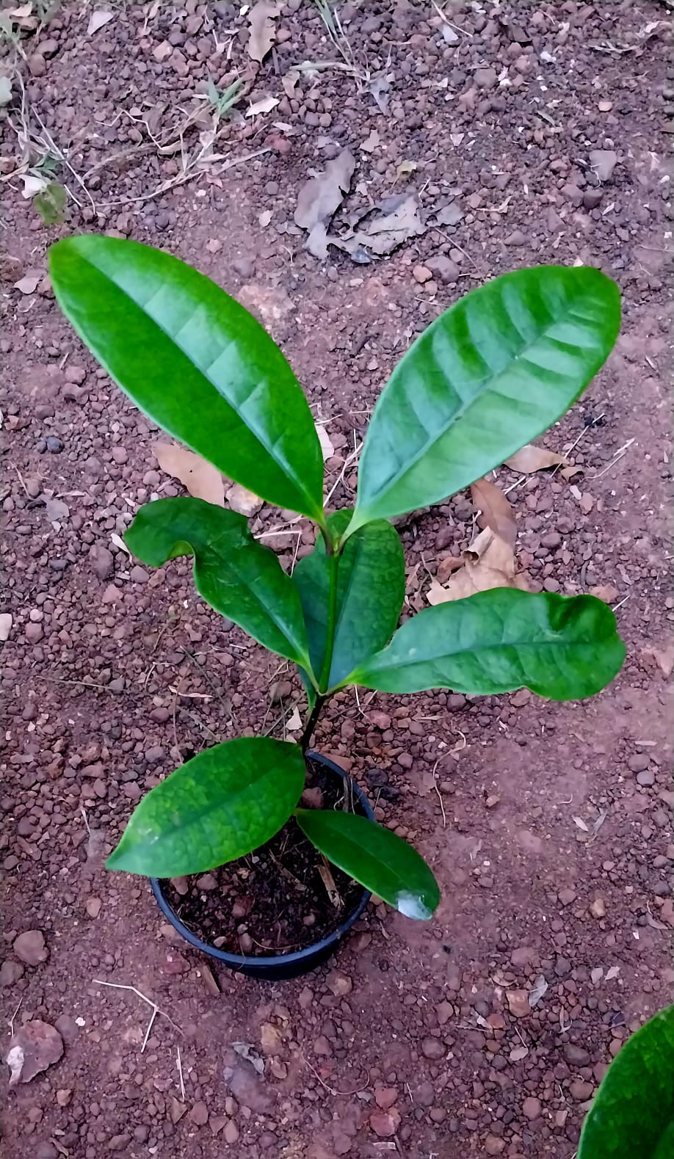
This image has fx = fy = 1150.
Grasp planning: width of the black plastic pot? Give it in centimetres. Tell me briefly.
I'd put it at 10.6 centimetres.
